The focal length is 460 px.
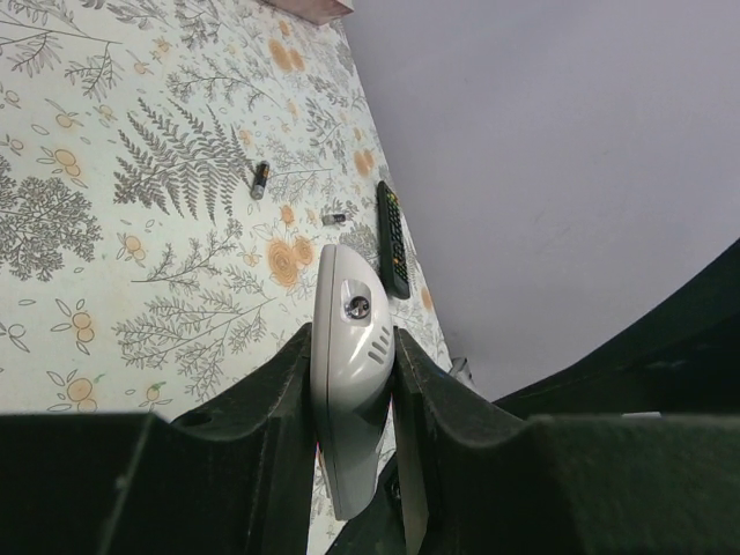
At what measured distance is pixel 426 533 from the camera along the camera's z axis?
0.238 feet

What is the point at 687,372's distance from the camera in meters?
0.164

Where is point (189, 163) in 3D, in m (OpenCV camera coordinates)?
(-0.131, -0.090, 0.344)

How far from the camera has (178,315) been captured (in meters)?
0.299

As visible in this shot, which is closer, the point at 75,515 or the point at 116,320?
the point at 75,515

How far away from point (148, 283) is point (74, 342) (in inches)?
2.39

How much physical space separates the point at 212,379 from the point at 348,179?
0.356 m

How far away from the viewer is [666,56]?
609mm

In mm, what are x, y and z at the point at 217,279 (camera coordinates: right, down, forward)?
(-107, -2, 339)

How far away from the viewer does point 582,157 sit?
2.205 ft

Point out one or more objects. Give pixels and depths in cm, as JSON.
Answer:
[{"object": "white remote control", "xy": [349, 393], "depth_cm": 11.1}, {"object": "black remote", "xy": [393, 237], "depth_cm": 62.7}]

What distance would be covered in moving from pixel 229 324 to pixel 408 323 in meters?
0.347

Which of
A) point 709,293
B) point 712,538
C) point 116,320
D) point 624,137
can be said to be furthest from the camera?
point 624,137

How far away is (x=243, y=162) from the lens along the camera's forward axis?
40.4 cm

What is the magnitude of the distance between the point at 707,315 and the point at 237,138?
0.371m

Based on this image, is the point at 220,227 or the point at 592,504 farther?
the point at 220,227

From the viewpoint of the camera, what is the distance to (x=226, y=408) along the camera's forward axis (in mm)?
81

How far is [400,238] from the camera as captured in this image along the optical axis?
648 mm
